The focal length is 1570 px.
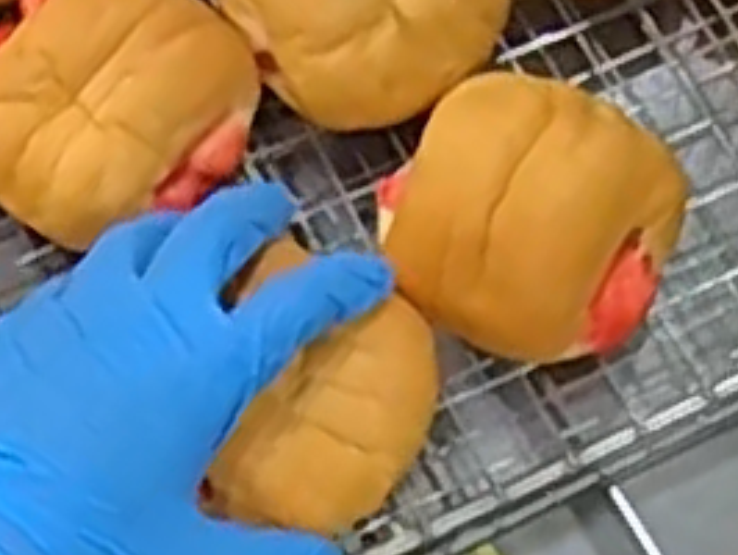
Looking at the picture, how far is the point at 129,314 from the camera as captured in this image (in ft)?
1.403

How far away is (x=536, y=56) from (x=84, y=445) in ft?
0.744

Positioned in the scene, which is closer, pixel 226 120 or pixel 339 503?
pixel 339 503

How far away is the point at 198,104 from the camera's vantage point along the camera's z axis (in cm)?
49.2

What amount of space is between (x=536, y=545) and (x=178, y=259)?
183mm

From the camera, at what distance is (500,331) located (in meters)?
0.480

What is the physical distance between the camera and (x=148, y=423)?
1.360 feet

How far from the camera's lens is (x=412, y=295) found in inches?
18.79

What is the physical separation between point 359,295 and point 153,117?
0.095m

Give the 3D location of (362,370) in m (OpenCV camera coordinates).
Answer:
(-0.002, 0.027, 0.459)

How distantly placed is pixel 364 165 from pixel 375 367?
108 millimetres

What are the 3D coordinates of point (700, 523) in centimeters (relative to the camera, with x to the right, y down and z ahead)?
(10.7, 8.0, 51.1)

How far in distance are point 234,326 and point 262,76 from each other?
124mm

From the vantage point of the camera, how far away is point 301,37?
499mm

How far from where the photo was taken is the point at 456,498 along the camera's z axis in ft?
1.605

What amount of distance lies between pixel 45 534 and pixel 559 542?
0.212 meters

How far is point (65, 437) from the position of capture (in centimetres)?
40.9

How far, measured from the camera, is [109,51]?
49.5 centimetres

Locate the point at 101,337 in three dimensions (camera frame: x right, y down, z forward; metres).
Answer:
(-0.072, 0.016, 0.422)
